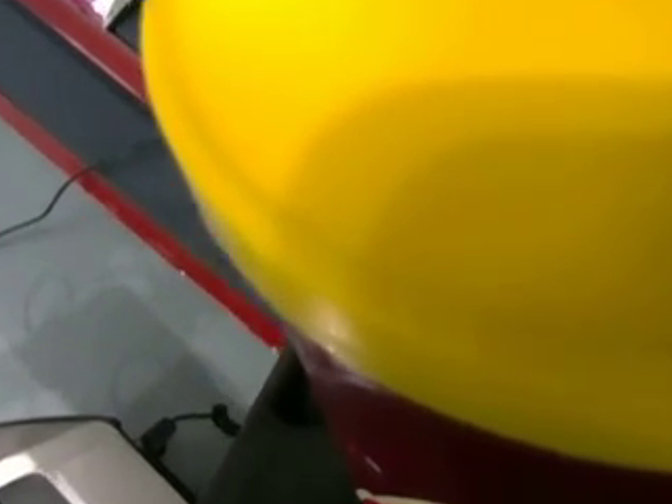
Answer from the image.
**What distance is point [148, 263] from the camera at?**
1.23 m

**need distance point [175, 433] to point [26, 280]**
0.36 m

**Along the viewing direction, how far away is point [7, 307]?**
1.22 m

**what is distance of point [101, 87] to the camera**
1.24 m

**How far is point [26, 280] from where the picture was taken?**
1.23 m

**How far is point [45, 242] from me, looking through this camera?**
1.25 m

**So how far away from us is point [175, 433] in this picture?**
1.12 m

